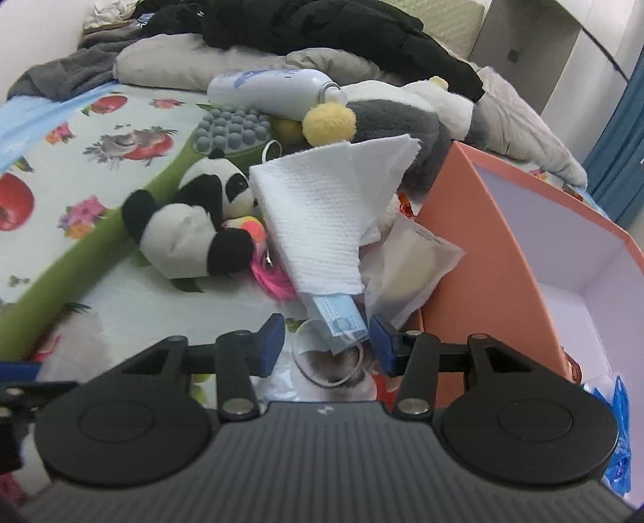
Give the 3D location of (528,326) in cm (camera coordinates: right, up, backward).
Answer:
(8.3, -3.3, -9.9)

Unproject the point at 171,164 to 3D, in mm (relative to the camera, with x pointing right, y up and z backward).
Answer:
(-151, 80, -253)

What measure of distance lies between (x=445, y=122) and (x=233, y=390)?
38.4cm

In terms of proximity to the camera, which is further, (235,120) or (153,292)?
(235,120)

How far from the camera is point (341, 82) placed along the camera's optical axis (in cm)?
46.4

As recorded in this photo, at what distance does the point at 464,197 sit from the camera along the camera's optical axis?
175 mm

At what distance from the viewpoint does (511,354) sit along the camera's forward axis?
0.237 ft

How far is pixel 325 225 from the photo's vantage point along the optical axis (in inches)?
8.34

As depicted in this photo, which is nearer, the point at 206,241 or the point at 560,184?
the point at 206,241

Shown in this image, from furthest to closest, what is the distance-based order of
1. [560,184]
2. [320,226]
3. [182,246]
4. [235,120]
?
[560,184]
[235,120]
[320,226]
[182,246]

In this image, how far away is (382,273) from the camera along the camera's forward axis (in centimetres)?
19.3

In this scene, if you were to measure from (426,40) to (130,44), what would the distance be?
0.728m

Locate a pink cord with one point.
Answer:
(271, 277)

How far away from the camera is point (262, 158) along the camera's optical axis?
0.277 metres

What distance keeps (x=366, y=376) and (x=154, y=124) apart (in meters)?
0.398

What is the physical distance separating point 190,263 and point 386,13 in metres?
0.829

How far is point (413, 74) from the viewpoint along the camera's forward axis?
0.435 metres

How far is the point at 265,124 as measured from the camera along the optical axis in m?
0.300
